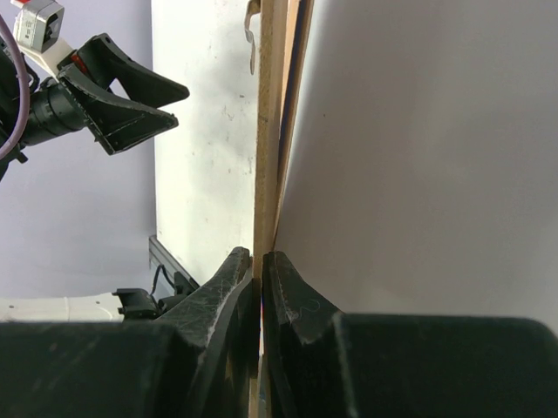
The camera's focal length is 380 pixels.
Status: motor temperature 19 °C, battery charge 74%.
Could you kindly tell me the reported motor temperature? It is 19 °C.
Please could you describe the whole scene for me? Large, plain pale surfaces fill most of the view, with a thin brown edge running between a cream-white one on the left and a grey one on the right. Dark gripper fingers meet that edge near the bottom. A second robot arm with a black gripper and a purplish cable reaches in from the upper left.
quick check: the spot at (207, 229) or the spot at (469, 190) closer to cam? spot at (469, 190)
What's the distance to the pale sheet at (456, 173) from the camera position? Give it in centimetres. 26.9
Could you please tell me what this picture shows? A black gripper at the bottom of the view is at the brown edge of a thin, pale board-like object, while another robot arm with a black gripper is visible at the upper left.
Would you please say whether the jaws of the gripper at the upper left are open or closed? The jaws of that gripper are open.
